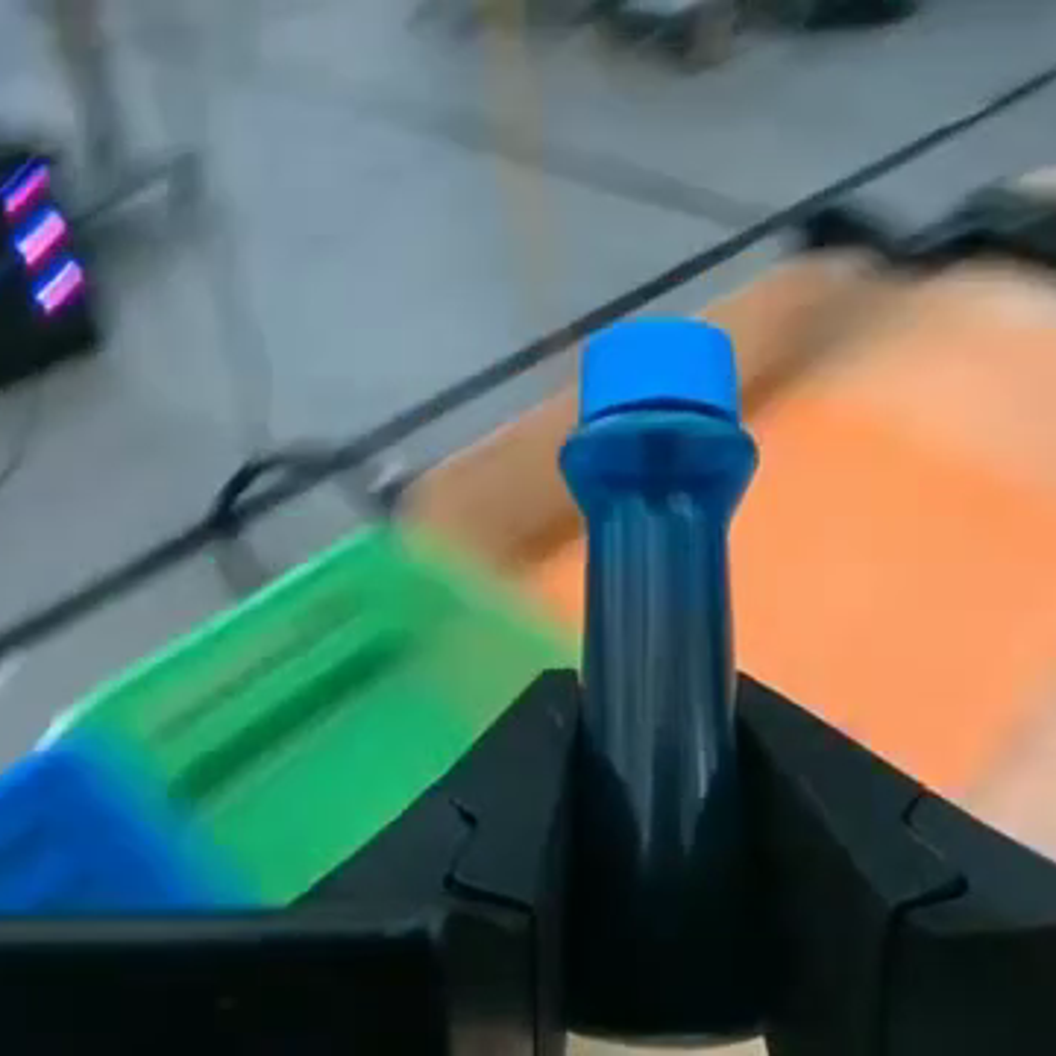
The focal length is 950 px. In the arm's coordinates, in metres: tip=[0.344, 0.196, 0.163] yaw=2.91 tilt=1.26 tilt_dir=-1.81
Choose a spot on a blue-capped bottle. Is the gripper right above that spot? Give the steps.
Blue-capped bottle: at (652, 614)
Going straight down, the gripper lands at: (638, 704)
Offset right in the image: about 0.000 m
Offset up in the image: about -0.009 m, ignoring height (the point only appears above the landing spot because of the viewpoint)
Image right, in the arm's axes = (cos(yaw), sin(yaw)) = (cos(2.91), sin(2.91)) = (-0.973, 0.230)
Image up, in the arm's axes = (-sin(yaw), cos(yaw)) = (-0.230, -0.973)
Move = offset right * image right + offset up * image up = 0.000 * (-0.973, 0.230) + (-0.009) * (-0.230, -0.973) = (0.002, 0.009) m
Goal = tip + move = (0.344, 0.196) + (0.002, 0.009) = (0.346, 0.205) m
Length of the move = sqrt(0.002^2 + 0.009^2) = 0.009 m
Lined up (within 0.02 m)? 0.009 < 0.02, so yes
